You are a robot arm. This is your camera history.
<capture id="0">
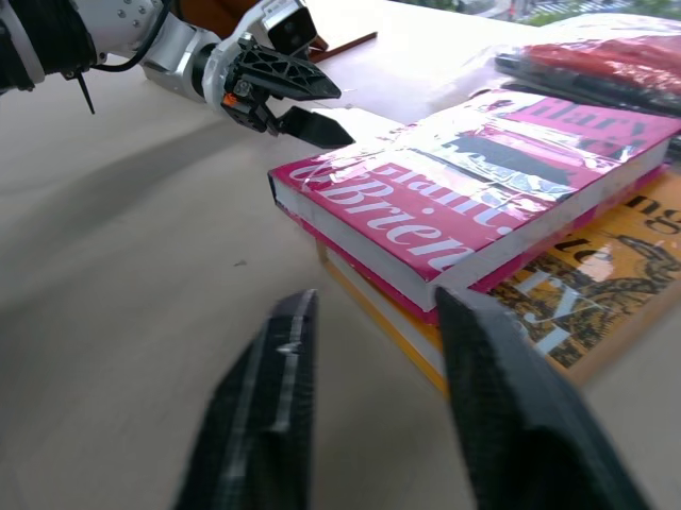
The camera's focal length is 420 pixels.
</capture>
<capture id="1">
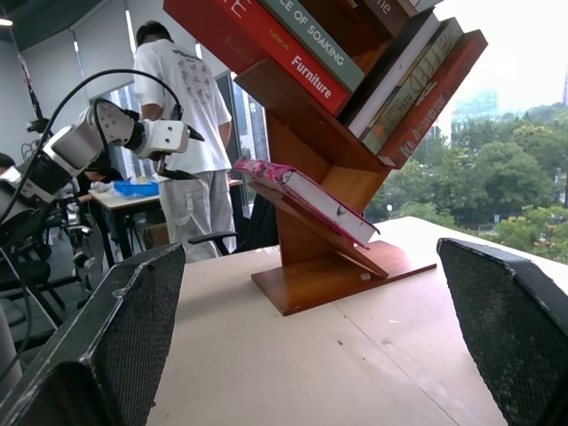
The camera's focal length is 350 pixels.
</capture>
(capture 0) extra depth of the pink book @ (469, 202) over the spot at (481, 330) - 12.1 cm
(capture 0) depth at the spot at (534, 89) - 38.8 cm
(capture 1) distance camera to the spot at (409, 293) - 52.2 cm
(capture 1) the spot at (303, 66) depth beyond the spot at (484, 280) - 34.8 cm
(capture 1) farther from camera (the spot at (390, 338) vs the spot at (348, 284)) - the spot at (348, 284)
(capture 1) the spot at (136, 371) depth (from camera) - 6.7 cm
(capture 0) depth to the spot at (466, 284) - 17.2 cm
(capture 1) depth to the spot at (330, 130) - 49.9 cm
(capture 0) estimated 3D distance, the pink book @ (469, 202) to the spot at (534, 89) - 26.5 cm
